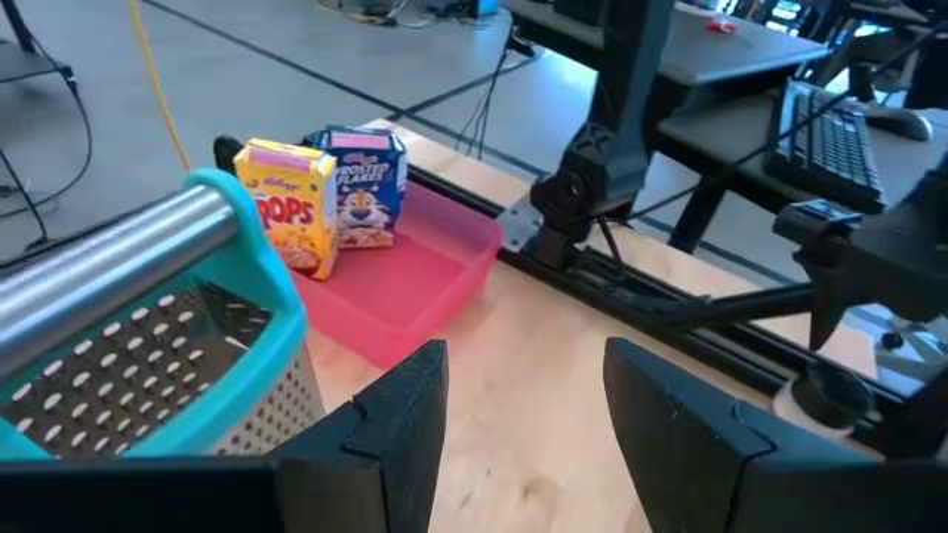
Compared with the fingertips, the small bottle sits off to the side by 23 cm right.
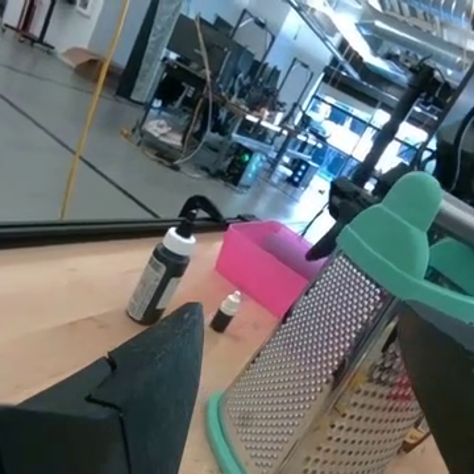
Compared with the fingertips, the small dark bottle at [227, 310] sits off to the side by 5 cm left.
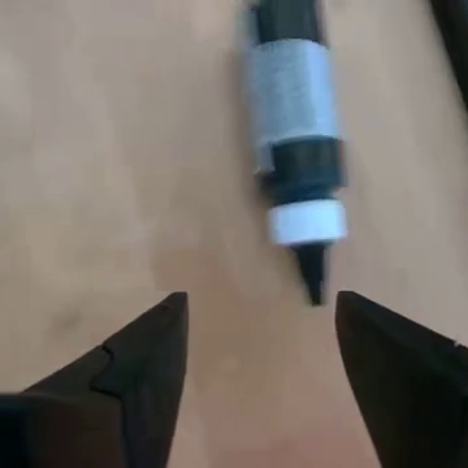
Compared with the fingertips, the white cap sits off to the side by 2 cm right.
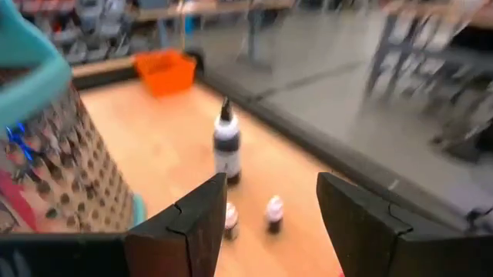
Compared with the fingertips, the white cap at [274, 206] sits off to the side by 2 cm right.
